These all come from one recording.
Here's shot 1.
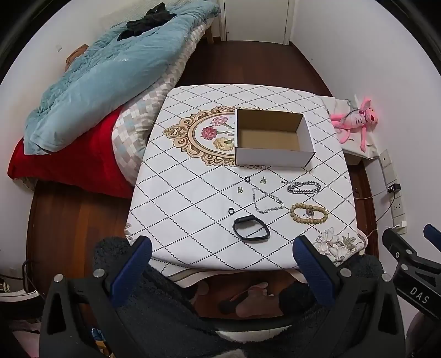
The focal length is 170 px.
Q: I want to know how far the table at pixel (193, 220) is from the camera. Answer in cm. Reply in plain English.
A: It's about 35.2 centimetres away.
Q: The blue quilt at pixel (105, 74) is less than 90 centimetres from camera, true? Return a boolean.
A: true
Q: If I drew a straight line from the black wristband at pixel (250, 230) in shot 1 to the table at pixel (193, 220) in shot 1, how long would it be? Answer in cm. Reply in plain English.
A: It's about 12.3 centimetres.
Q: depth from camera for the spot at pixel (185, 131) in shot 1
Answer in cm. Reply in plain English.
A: Roughly 44.7 centimetres.
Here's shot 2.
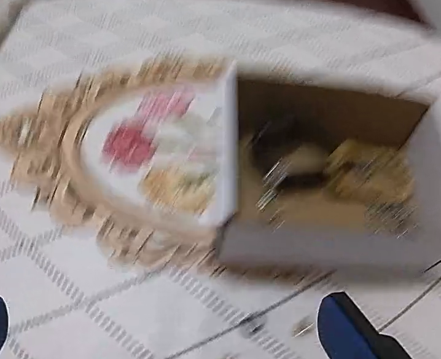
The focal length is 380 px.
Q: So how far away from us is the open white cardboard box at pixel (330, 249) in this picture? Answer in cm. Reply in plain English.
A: The open white cardboard box at pixel (330, 249) sits about 22.5 centimetres away.
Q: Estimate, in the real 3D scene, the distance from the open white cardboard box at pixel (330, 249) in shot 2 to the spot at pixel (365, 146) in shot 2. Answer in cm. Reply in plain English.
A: The distance is about 13.2 centimetres.
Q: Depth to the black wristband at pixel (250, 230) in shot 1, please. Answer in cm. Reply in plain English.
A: Close to 33.8 centimetres.
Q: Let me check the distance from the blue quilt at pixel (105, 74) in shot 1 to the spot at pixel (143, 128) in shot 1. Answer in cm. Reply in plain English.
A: It comes to 25.2 centimetres.
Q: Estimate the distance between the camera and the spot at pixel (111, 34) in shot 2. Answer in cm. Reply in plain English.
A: Close to 37.5 centimetres.
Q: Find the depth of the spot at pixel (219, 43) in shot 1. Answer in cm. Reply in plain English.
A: I'd say 160.5 centimetres.
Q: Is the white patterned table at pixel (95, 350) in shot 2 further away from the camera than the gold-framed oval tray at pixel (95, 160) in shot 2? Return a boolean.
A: false
